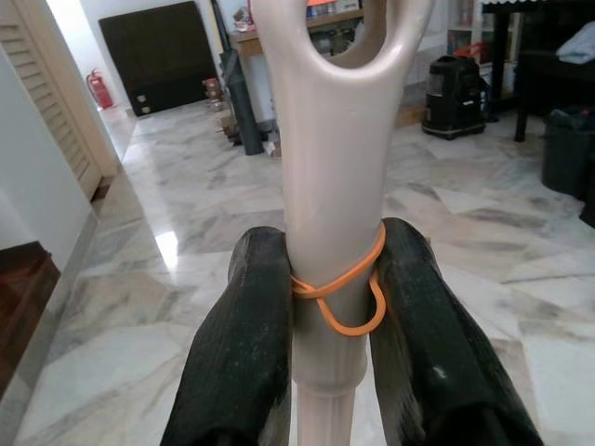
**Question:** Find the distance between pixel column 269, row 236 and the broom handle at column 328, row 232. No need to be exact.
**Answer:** 0.02 m

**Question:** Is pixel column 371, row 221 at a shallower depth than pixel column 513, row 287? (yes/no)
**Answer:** yes

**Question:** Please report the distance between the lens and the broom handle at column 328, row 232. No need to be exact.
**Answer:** 0.07 m

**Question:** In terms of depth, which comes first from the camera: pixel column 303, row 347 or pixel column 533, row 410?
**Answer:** pixel column 303, row 347

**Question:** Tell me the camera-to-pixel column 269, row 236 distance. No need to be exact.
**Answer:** 0.08 m

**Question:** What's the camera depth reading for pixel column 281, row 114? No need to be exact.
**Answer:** 0.07 m

